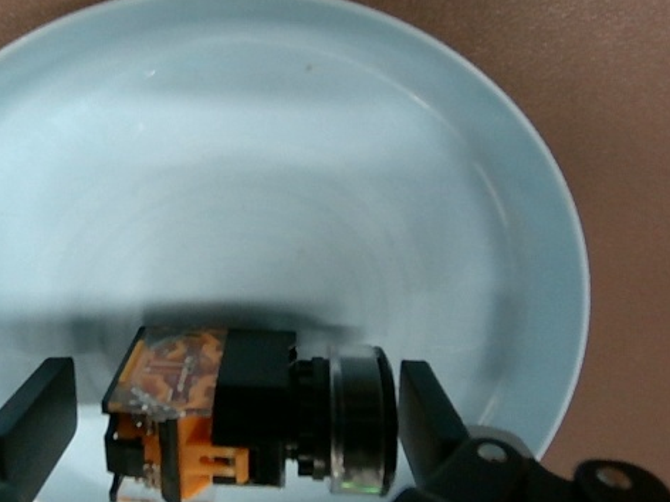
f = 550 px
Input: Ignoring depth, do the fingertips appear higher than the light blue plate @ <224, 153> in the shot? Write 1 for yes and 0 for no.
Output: 0
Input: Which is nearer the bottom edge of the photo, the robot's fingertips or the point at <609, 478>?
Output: the point at <609, 478>
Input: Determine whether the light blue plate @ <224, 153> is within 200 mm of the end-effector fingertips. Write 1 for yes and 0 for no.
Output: 1
